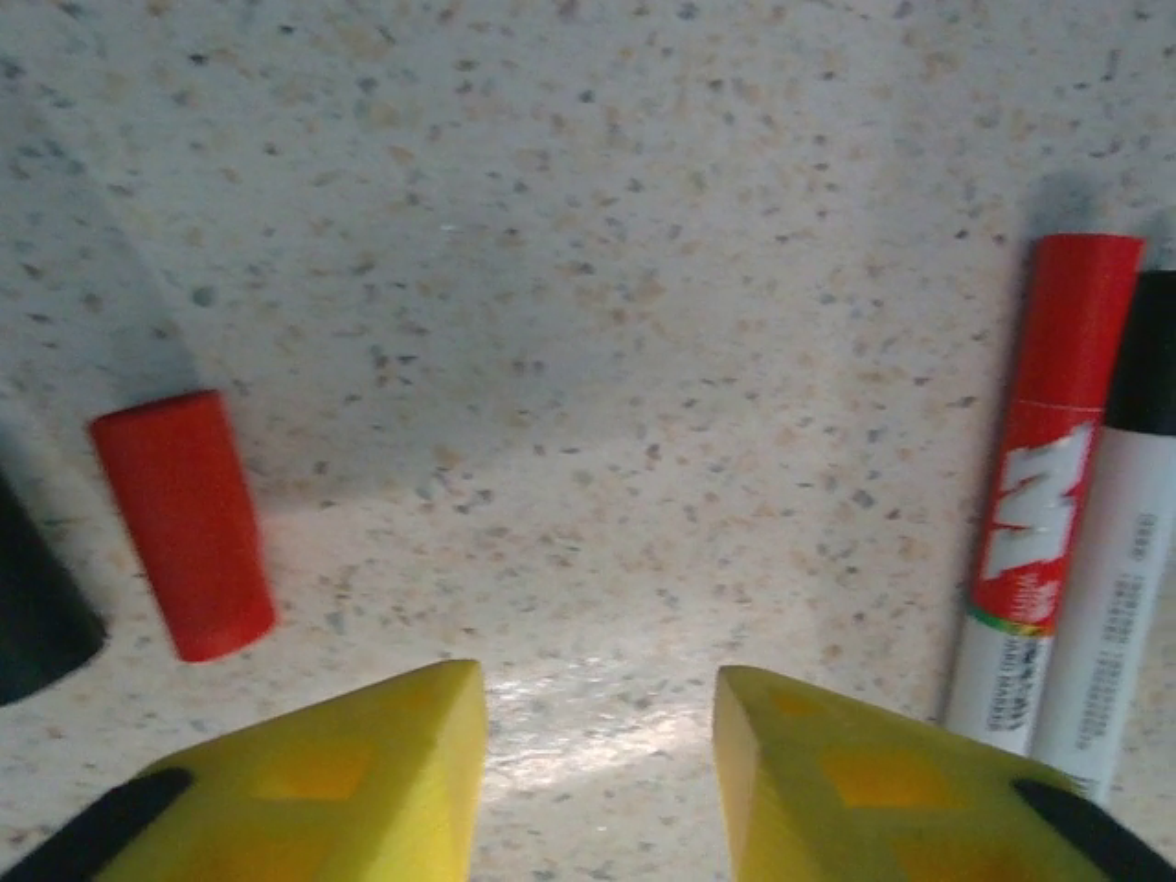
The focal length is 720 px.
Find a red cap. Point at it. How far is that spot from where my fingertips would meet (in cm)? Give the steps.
Where the fingertips would meet: pixel (597, 702), depth ≈ 9.3 cm
Red cap: pixel (166, 451), depth ≈ 10.0 cm
Forward = object depth - fingertip depth = 10.0 - 9.3 = 0.7 cm
Right of the fingertips ≈ -6.1 cm
Down from the fingertips ≈ -3.3 cm
Distance = √(forward² + right² + down²) = √(0.7² + (-6.1)² + (-3.3)²) = 7.0 cm
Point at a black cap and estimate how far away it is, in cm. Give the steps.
Pixel: (1142, 405)
Edge pixels: (1140, 276), (1140, 432)
Size in pixels = 432 - 276 = 156 px
Actual size ≈ 3.0 cm
Depth = focal length × actual size / size in pixels = 720 × 3.0 / 156 = 13.8 cm
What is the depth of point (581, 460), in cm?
12.6
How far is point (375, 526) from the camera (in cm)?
12.1
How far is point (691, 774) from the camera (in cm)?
14.5
